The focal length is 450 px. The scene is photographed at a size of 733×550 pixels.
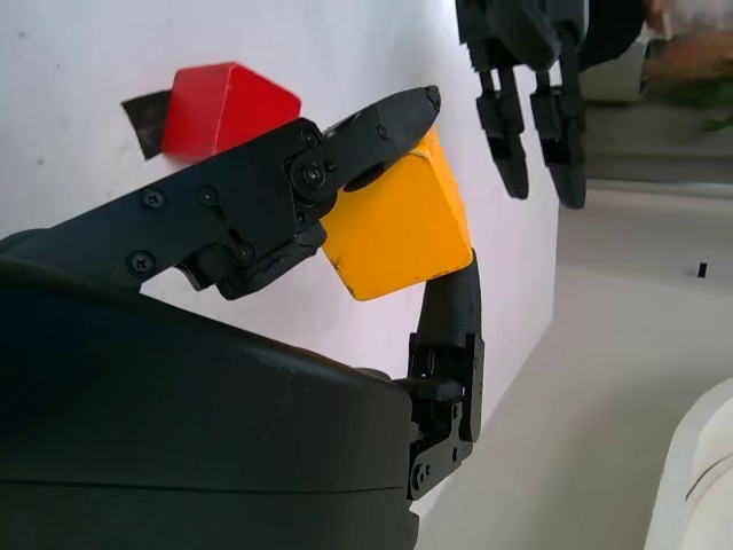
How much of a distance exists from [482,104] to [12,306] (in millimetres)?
394

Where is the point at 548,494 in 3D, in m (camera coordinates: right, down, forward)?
(0.232, 0.294, 0.602)

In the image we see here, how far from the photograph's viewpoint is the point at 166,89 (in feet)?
0.750

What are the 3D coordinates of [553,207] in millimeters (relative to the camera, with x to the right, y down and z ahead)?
(291, -111, 735)

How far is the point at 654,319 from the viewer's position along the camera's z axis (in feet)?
2.526

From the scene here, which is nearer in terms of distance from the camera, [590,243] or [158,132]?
[158,132]

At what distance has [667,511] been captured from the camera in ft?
1.522

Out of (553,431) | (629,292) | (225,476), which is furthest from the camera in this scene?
(629,292)

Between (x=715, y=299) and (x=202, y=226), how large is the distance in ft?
3.029

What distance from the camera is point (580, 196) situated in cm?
36.0

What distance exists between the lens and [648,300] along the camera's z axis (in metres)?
0.808

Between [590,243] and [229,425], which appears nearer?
[229,425]

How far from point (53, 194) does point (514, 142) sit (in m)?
0.339

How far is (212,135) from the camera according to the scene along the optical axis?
0.204 meters

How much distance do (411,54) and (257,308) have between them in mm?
251

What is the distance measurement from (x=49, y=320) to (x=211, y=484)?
0.030m

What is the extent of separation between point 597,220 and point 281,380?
1.190 meters

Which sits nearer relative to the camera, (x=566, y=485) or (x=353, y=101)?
(x=353, y=101)

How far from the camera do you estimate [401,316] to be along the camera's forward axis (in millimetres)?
452

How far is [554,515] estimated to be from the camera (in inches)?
22.81

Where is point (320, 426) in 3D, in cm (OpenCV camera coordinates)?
(-0.9, 2.5, 7.5)

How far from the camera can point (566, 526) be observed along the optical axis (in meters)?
0.565

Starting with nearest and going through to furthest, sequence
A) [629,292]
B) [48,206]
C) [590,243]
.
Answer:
[48,206] < [629,292] < [590,243]
